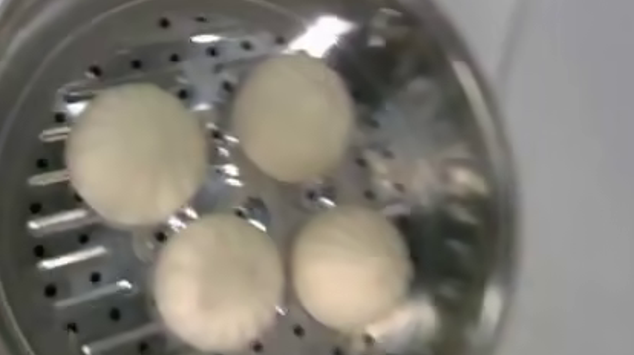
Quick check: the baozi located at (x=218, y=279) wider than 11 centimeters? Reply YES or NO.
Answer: NO
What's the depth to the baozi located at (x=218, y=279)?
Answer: Around 26.1 centimeters
